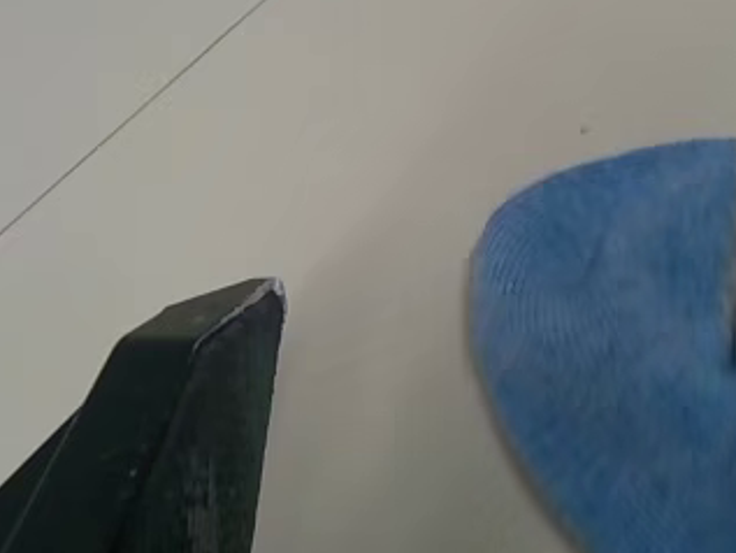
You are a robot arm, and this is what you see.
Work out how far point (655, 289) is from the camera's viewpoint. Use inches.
about 5.2 inches
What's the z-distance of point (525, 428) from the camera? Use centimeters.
about 12.2 centimeters
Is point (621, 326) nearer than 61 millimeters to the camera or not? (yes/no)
no
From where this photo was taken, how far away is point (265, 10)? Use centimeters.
about 18.7 centimeters
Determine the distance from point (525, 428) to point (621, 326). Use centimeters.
about 2.1 centimeters
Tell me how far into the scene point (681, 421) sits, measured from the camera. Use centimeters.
about 11.8 centimeters
